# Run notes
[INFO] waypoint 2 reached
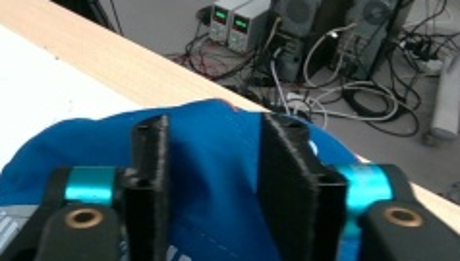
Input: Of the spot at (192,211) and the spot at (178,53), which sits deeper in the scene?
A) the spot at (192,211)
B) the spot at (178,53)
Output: B
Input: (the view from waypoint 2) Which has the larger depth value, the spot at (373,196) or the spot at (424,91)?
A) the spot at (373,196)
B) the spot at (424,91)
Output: B
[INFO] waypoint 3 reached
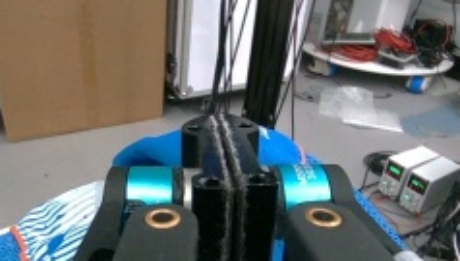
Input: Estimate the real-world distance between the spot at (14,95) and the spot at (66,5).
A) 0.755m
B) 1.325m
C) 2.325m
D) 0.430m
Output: D
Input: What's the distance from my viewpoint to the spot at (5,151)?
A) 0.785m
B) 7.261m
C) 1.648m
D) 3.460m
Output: C
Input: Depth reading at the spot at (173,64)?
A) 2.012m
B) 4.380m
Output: A
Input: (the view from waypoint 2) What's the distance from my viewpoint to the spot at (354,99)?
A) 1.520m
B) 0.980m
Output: A
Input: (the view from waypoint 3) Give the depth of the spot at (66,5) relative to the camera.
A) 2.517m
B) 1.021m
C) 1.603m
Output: C
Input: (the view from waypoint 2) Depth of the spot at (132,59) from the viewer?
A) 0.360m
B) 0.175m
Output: A
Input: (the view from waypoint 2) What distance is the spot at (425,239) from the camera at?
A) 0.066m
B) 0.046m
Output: A
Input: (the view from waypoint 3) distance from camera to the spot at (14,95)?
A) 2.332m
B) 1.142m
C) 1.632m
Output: C
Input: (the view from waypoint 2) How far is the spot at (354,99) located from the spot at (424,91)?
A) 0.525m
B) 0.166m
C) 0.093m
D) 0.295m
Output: D
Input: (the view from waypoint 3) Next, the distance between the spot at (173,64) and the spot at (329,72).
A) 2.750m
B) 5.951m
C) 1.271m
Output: C
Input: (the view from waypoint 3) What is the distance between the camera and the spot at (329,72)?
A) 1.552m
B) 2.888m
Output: B
